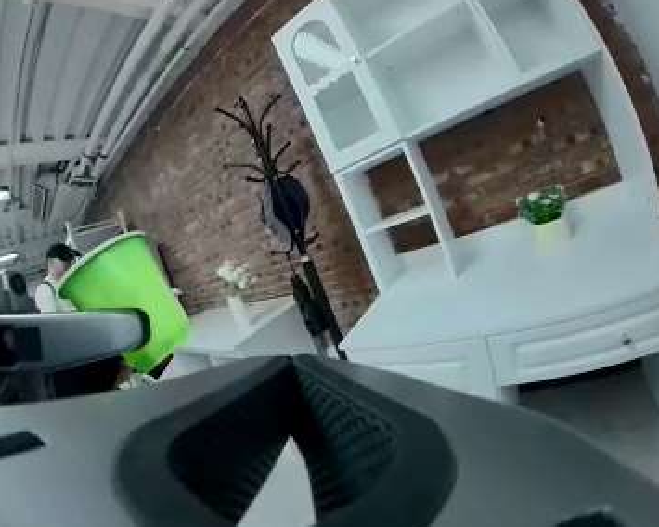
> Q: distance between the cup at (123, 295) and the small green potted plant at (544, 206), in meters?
Measured in 3D, the distance from the cup at (123, 295) to the small green potted plant at (544, 206) is 1.084m.
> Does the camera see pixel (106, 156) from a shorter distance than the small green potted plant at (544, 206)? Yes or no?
no
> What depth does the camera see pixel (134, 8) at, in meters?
From the lens, pixel (134, 8) is about 0.988m away.
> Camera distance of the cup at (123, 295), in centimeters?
The cup at (123, 295) appears at a camera distance of 14.3cm.
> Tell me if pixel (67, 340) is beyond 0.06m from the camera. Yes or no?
yes
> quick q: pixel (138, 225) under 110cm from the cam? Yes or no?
no
